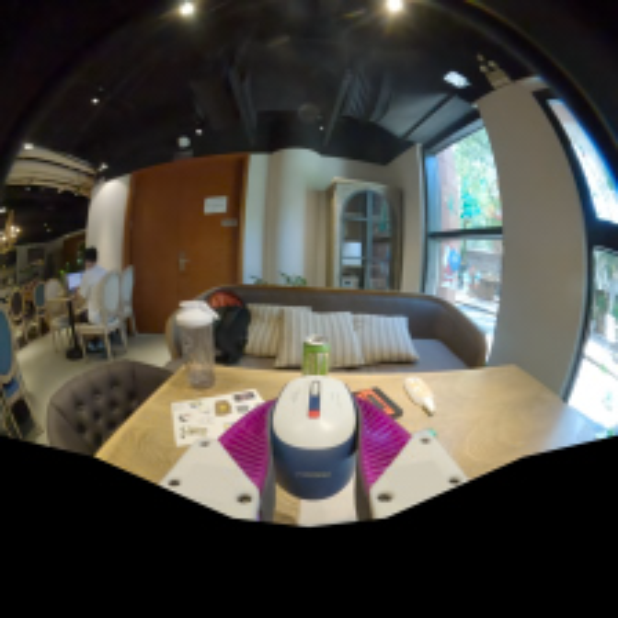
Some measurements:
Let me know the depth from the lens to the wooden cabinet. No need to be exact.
2.64 m
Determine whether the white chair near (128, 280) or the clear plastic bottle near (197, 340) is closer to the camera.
the clear plastic bottle
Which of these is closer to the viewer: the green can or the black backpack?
the green can
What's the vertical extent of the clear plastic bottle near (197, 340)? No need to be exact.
0.21 m
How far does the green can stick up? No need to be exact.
0.15 m
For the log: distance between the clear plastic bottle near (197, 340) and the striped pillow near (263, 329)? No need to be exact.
0.92 m
